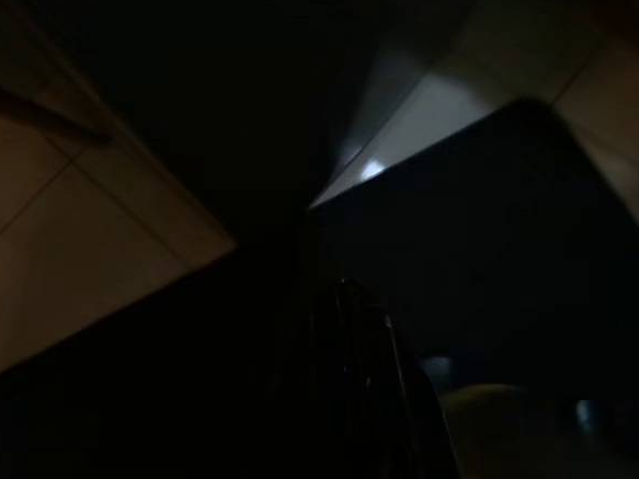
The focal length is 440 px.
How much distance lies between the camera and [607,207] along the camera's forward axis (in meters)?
0.634

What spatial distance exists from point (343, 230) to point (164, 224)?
11.16 inches

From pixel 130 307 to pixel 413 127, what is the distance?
508 millimetres

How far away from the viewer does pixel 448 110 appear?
677 millimetres

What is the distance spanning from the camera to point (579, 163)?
65.2 centimetres

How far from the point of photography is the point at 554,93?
2.260 feet

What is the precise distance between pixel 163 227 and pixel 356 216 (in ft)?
0.996

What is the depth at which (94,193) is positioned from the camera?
0.714m

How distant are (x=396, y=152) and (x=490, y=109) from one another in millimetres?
167

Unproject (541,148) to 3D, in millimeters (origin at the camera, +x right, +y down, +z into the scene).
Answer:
(337, -137, 658)

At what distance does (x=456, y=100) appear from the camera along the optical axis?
0.681 m

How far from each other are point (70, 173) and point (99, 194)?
0.238ft

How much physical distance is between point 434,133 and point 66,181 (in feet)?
2.024

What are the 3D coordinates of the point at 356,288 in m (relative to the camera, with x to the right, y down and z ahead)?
(0.009, 0.011, 0.100)

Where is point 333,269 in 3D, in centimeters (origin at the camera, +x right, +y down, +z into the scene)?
(2.0, 4.3, 62.0)

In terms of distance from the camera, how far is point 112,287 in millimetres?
664

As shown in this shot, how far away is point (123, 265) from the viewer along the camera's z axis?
2.204 feet

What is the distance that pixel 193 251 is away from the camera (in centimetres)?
66.4
